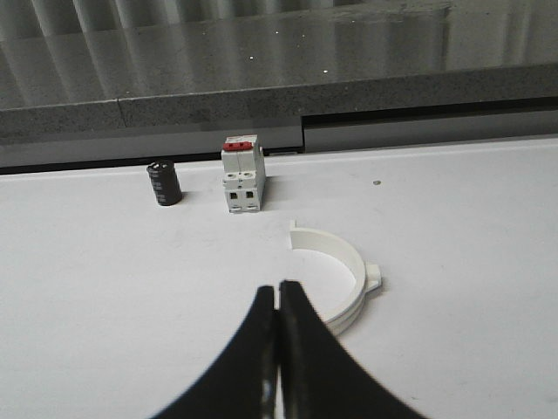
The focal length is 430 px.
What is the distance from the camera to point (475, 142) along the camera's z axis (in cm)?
55.4

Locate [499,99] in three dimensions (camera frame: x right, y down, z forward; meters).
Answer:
(0.267, -0.119, 0.519)

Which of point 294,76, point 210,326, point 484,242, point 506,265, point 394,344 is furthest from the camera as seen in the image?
point 294,76

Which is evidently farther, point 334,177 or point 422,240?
point 334,177

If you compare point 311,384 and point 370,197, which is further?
point 370,197

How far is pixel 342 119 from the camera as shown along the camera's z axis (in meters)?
0.550

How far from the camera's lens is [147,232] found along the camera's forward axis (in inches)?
17.65

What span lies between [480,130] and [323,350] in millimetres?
550

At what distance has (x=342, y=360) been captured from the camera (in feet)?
0.250

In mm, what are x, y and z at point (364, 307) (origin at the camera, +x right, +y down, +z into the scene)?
(69, 84, 336)

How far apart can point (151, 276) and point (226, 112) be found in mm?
239

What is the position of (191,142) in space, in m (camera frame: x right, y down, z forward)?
(-0.115, -0.077, 0.581)

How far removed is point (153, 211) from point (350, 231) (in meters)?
0.219

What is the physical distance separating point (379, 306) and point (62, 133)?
0.482 meters

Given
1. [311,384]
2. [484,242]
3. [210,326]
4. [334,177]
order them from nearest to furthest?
[311,384] < [210,326] < [484,242] < [334,177]

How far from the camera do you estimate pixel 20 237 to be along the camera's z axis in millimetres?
466

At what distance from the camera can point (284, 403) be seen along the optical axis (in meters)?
0.096

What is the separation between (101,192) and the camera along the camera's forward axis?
53.2 cm

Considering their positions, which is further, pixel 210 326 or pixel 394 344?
pixel 210 326

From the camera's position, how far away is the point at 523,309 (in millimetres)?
319

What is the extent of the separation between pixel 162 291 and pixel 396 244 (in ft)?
0.703

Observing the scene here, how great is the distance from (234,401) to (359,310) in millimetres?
277

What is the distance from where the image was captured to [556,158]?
500 mm
